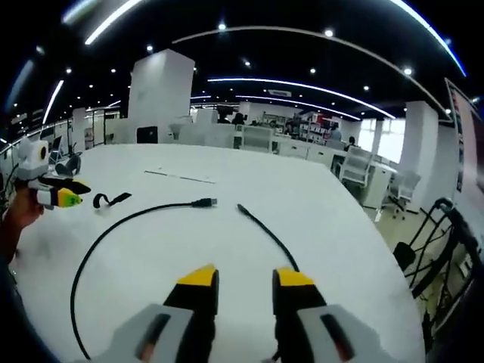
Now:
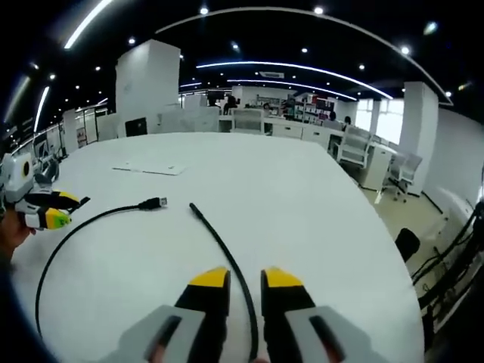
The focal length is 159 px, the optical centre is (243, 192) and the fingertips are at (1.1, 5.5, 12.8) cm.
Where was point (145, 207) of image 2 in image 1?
[198, 205]
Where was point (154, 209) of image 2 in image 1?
[205, 207]
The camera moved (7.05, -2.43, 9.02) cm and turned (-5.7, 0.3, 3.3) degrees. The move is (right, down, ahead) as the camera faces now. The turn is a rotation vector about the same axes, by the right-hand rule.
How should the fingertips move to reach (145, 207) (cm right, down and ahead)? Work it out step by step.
Same point in image 1: (198, 205)
Lens distortion: too large to triangulate
Depth by eye ≈ 23.0 cm
Right of the camera ≈ -16.4 cm
Down from the camera ≈ 2.5 cm
Offset = (right, down, depth) − fingertips = (-16.4, 2.5, 23.0) − (1.1, 5.5, 12.8) = (-17.5, -3.0, 10.2) cm
Is that point where the fingertips would close? no
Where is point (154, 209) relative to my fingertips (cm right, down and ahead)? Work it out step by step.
Same point in image 1: (205, 207)
Lens distortion: too large to triangulate
Depth by eye ≈ 23.9 cm
Right of the camera ≈ -15.1 cm
Down from the camera ≈ 2.8 cm
Offset = (right, down, depth) − fingertips = (-15.1, 2.8, 23.9) − (1.1, 5.5, 12.8) = (-16.2, -2.7, 11.1) cm
Is that point where the fingertips would close? no
